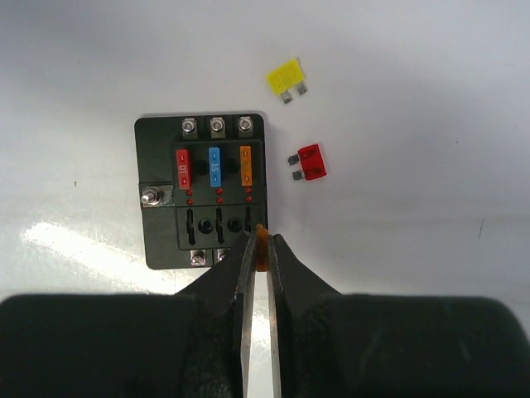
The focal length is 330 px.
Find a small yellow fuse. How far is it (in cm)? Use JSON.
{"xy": [286, 78], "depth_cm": 18.1}
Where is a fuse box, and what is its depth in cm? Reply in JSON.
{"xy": [203, 191], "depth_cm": 16.7}
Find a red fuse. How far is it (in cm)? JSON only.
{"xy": [308, 157], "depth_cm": 18.6}
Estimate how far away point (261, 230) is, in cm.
14.8
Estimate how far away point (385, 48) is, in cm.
18.2
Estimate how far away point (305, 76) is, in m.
0.18
